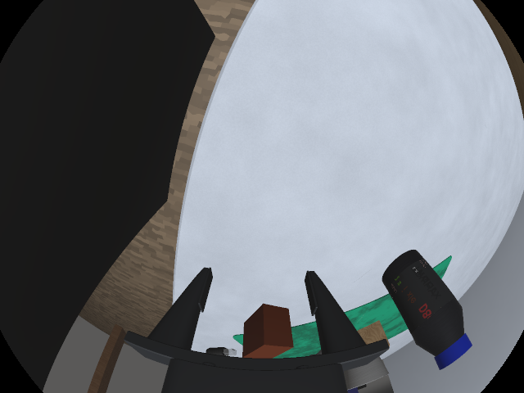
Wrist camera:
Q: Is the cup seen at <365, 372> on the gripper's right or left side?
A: right
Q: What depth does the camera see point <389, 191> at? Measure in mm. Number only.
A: 98
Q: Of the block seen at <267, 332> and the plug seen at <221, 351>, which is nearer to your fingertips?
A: block
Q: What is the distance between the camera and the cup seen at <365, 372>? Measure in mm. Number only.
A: 147
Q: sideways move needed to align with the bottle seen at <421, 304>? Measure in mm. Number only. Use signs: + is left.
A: -119
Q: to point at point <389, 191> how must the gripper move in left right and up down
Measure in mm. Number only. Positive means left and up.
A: [-84, 50]
